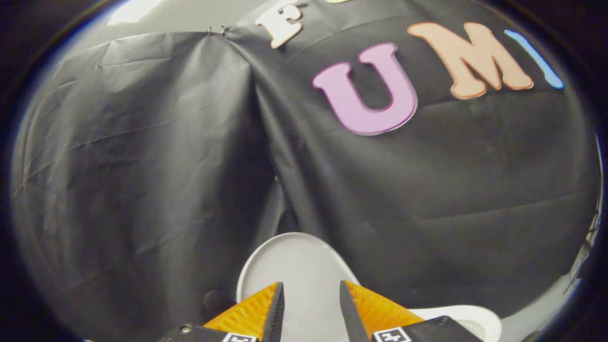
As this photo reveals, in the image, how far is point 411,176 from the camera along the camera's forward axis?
0.47 meters

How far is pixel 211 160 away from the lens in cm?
54.9

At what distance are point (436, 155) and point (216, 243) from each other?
654 millimetres

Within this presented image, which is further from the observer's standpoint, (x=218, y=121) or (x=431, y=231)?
(x=218, y=121)

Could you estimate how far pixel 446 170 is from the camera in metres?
0.41

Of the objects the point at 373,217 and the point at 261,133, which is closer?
the point at 373,217

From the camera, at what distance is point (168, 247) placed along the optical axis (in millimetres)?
405

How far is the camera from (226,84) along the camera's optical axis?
636mm

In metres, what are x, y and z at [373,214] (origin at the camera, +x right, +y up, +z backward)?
(0.196, -0.138, -0.531)

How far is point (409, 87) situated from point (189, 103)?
0.66 metres

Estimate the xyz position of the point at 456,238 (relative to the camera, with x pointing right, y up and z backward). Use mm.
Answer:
(414, -192, -392)

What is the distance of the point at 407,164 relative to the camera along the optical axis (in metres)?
0.47

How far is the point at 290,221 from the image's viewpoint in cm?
65.6

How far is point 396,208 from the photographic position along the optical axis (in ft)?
1.61

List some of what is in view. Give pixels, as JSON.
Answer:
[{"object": "white toilet lid", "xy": [300, 265]}]

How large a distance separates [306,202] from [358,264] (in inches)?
11.32

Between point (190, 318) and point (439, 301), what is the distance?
2.578 ft
